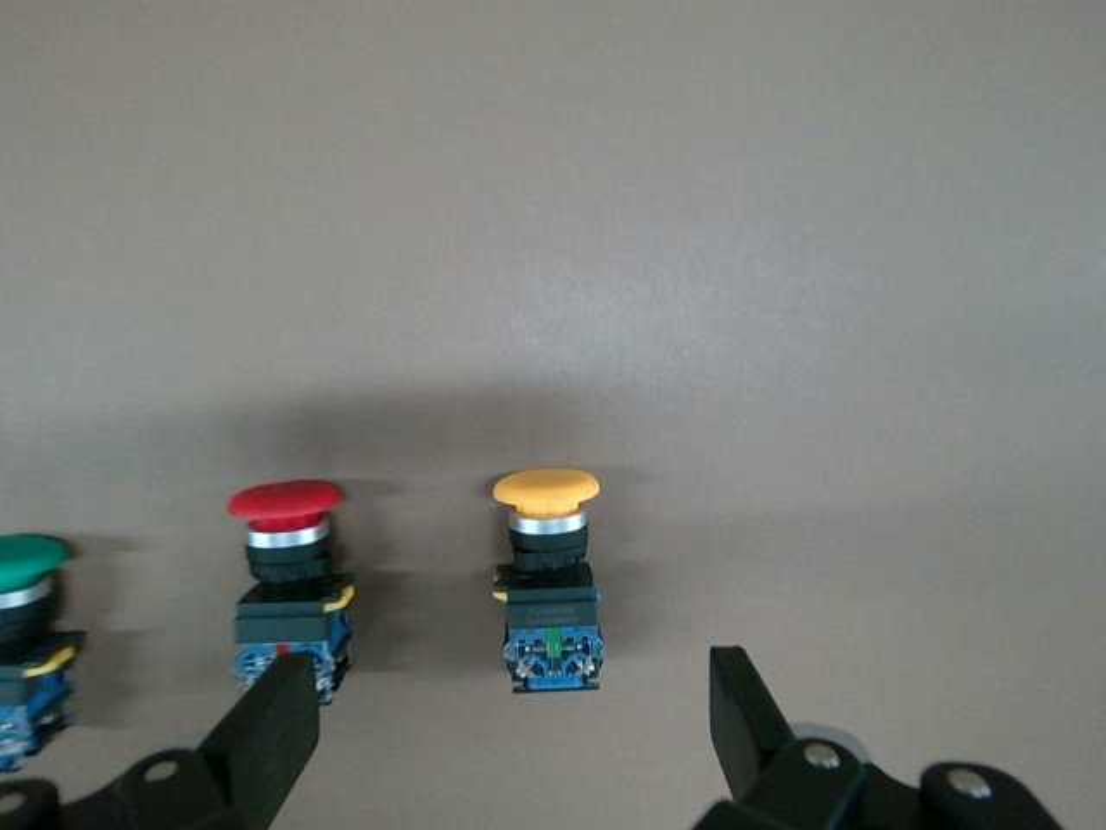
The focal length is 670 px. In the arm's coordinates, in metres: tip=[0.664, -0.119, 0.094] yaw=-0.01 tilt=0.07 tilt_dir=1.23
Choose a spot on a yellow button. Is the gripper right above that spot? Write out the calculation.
Yellow button: at (555, 491)
Spot straight below the gripper: (520, 568)
Gap right in the image ≈ 0.014 m
Gap up in the image ≈ 0.028 m
Image right, in the arm's axes = (cos(yaw), sin(yaw)) = (cos(-0.01), sin(-0.01)) = (1.000, -0.010)
Image up, in the arm's axes = (-sin(yaw), cos(yaw)) = (0.010, 1.000)
Move = gap right · image right + gap up · image up = 0.014 · (1.000, -0.010) + 0.028 · (0.010, 1.000) = (0.014, 0.028) m
Target = tip + move = (0.664, -0.119) + (0.014, 0.028) = (0.678, -0.091) m
Distance to move = √(0.014² + 0.028²) = 0.031 m
Lined up (within 0.02 m)? 0.031 ≥ 0.02, so no
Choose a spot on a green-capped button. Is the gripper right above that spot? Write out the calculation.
Green-capped button: at (28, 557)
Spot straight below the gripper: (520, 568)
Gap right in the image ≈ -0.182 m
Gap up in the image ≈ 0.005 m
Image right, in the arm's axes = (cos(yaw), sin(yaw)) = (cos(-0.01), sin(-0.01)) = (1.000, -0.010)
Image up, in the arm's axes = (-sin(yaw), cos(yaw)) = (0.010, 1.000)
Move = gap right · image right + gap up · image up = -0.182 · (1.000, -0.010) + 0.005 · (0.010, 1.000) = (-0.182, 0.007) m
Target = tip + move = (0.664, -0.119) + (-0.182, 0.007) = (0.482, -0.112) m
Distance to move = √((-0.182)² + 0.007²) = 0.182 m
Lined up (within 0.02 m)? 0.182 ≥ 0.02, so no
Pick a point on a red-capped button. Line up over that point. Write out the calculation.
Red-capped button: at (286, 505)
Spot straight below the gripper: (520, 568)
Gap right in the image ≈ -0.084 m
Gap up in the image ≈ 0.025 m
Image right, in the arm's axes = (cos(yaw), sin(yaw)) = (cos(-0.01), sin(-0.01)) = (1.000, -0.010)
Image up, in the arm's axes = (-sin(yaw), cos(yaw)) = (0.010, 1.000)
Move = gap right · image right + gap up · image up = -0.084 · (1.000, -0.010) + 0.025 · (0.010, 1.000) = (-0.084, 0.026) m
Target = tip + move = (0.664, -0.119) + (-0.084, 0.026) = (0.580, -0.093) m
Distance to move = √((-0.084)² + 0.026²) = 0.088 m
Lined up before the move (within 0.02 m)? 0.088 ≥ 0.02, so no
